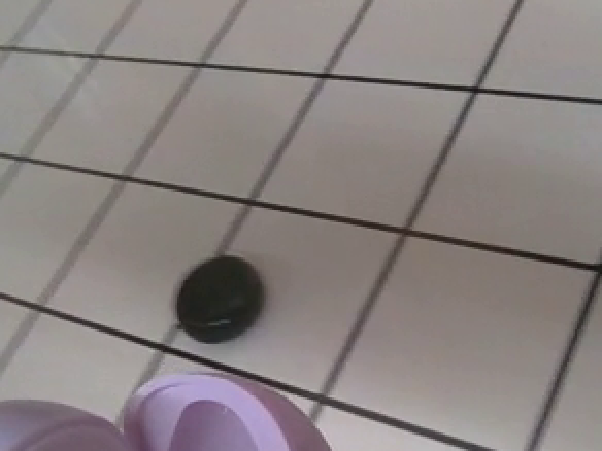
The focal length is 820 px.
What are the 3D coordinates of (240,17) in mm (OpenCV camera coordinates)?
(-42, -143, 592)

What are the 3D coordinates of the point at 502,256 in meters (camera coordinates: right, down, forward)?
(0.097, 0.015, 0.393)

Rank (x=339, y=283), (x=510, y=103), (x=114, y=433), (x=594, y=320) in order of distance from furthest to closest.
(x=510, y=103) > (x=339, y=283) > (x=594, y=320) > (x=114, y=433)

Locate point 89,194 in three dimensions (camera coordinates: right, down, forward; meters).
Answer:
(-0.135, -0.019, 0.531)

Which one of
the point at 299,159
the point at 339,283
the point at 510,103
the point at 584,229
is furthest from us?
the point at 299,159

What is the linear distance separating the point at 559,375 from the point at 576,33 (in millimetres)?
213

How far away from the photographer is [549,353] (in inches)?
13.87

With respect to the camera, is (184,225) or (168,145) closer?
(184,225)

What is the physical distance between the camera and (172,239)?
480 mm

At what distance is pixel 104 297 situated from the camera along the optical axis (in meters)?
0.470

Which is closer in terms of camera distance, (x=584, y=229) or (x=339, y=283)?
(x=584, y=229)

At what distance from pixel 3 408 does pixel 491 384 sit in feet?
0.988

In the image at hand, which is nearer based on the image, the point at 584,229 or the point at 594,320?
the point at 594,320

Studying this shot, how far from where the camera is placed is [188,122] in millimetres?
540

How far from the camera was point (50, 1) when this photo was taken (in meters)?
0.703

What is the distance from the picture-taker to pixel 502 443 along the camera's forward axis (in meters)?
0.334

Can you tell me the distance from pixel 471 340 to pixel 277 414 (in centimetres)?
30.1

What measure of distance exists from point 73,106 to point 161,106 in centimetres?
7.9

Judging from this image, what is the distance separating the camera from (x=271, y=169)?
48.6 cm

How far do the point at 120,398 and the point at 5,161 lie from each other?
0.243 meters

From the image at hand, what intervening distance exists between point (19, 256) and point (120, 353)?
12.3 cm

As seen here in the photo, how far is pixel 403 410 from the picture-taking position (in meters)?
0.360

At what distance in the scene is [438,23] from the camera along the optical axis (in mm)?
513
